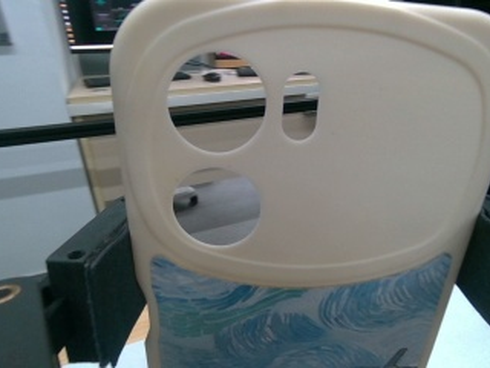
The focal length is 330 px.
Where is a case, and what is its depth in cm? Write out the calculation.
Position in the image: (325, 170)
Opposite edges: (124, 184), (489, 184)
Apparent size = 489 - 124 = 365 px
True size ~ 7.7 cm
Distance from the camera = focal length * true size / apparent size = 330 * 7.7 / 365 = 7.0 cm
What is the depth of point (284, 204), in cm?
6.9
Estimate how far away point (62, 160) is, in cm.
120.0
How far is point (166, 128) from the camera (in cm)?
6.3
